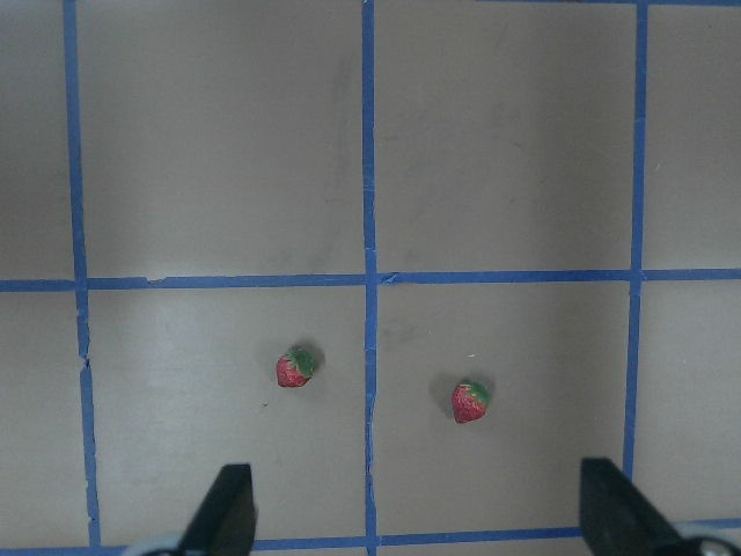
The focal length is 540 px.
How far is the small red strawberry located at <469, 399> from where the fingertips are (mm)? 304
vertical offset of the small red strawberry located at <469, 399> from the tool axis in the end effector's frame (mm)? down 73
